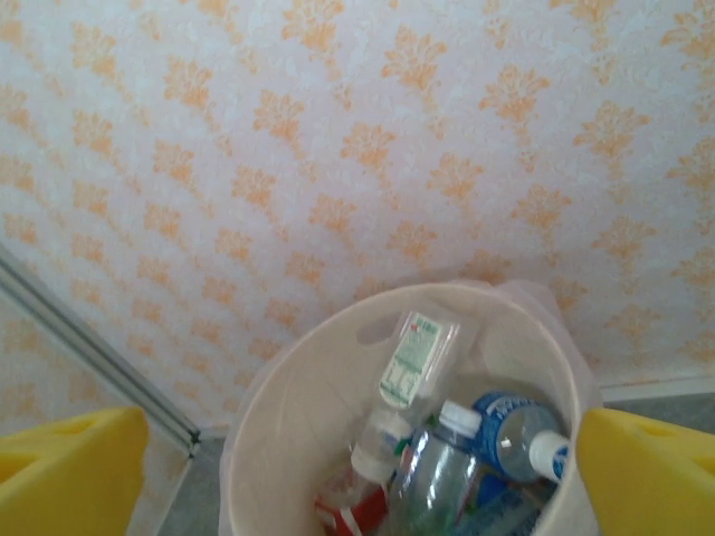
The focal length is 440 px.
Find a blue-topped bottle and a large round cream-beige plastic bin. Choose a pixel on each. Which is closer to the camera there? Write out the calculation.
Blue-topped bottle: pixel (520, 440), depth ≈ 33.4 cm
Large round cream-beige plastic bin: pixel (302, 407), depth ≈ 42.0 cm
Compare the depths: 33.4 < 42.0
Closer: blue-topped bottle
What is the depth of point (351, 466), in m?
0.418
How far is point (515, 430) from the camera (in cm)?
33.6
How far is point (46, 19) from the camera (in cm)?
41.3
